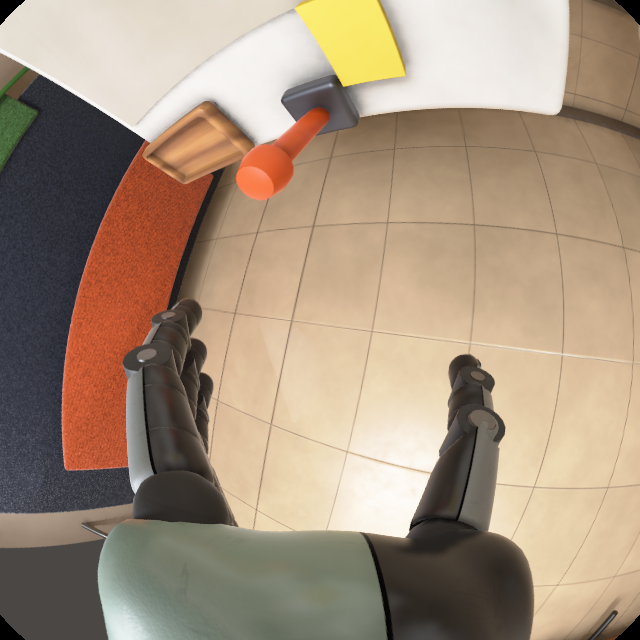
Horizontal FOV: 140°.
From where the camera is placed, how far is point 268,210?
1.06m

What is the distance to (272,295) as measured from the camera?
0.94 meters

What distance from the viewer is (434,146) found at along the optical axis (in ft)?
2.51

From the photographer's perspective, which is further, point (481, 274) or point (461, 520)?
point (481, 274)

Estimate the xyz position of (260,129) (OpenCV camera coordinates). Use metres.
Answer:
(-0.090, -0.287, 0.316)

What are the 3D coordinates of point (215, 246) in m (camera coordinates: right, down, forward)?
(-0.513, -0.361, 1.184)

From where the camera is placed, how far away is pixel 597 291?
43.9cm

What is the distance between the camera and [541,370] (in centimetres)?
49.9

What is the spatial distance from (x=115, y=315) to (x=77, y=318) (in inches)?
6.19

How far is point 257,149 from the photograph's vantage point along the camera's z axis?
17.1 centimetres

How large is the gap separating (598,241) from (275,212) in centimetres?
121.5

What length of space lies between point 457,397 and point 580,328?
73.5 cm

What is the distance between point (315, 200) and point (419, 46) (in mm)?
840

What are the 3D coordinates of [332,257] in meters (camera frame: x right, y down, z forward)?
(0.042, -0.209, 0.858)

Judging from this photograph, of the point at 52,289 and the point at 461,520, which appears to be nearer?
the point at 461,520

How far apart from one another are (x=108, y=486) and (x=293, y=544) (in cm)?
141.9

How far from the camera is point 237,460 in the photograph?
85.9cm

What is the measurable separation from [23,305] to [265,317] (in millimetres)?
943

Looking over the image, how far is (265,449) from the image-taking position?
32.11 inches

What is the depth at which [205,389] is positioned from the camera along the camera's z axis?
0.429 feet

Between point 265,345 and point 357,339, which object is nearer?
point 357,339
